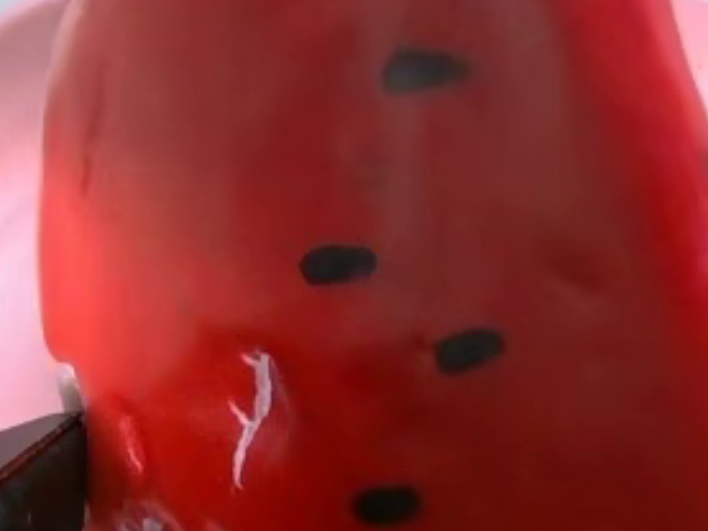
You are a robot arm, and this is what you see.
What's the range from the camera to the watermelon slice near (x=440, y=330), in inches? 2.7
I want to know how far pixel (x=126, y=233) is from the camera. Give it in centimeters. 8.7
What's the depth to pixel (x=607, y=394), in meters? 0.062
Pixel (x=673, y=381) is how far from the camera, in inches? 2.4
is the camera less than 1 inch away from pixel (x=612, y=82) no
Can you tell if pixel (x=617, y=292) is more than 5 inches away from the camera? no
